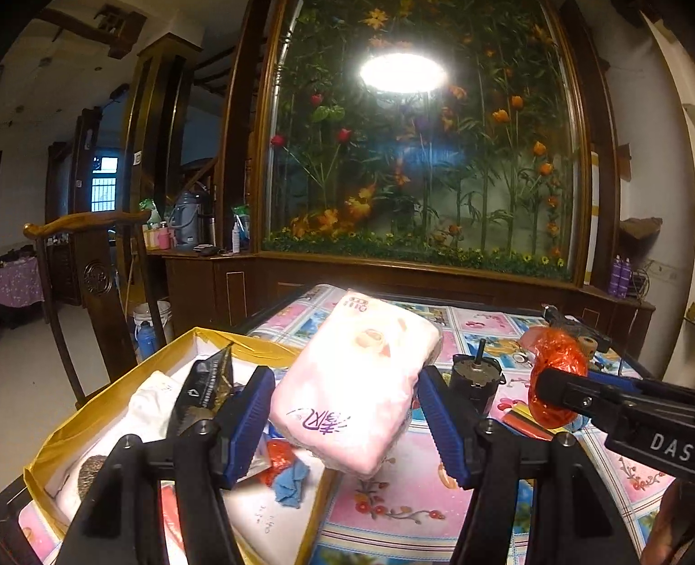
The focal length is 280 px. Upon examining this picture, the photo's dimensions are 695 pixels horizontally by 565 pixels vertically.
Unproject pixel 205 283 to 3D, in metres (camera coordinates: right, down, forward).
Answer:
(-0.798, -0.002, 1.437)

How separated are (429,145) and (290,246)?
91.2 cm

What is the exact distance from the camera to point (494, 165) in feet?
4.000

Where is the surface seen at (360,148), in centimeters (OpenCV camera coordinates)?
(6.7, -69.0, 132.6)

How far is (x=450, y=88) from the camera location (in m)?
1.138

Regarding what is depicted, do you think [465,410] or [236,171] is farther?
[236,171]

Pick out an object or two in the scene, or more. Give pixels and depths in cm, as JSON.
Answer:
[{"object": "desk", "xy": [392, 504], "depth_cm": 17.1}, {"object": "yellow box", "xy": [119, 385], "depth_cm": 20.5}, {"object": "pink tissue pack", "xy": [356, 385], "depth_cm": 10.7}, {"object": "dark foil pouch", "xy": [206, 385], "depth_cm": 21.6}, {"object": "white cloth", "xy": [147, 404], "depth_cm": 19.3}]

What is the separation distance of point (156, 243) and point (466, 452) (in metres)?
2.031

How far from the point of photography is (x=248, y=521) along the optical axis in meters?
0.139

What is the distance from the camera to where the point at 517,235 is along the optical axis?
50.31 inches

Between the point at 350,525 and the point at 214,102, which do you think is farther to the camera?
the point at 214,102

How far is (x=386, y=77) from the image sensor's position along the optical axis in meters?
1.202

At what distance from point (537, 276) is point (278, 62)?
1.933m

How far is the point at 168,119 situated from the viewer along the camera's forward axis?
1624 mm

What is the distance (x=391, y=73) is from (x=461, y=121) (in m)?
0.455

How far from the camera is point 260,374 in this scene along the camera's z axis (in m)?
0.105

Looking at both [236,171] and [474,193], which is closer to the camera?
[474,193]

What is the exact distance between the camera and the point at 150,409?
0.191 m
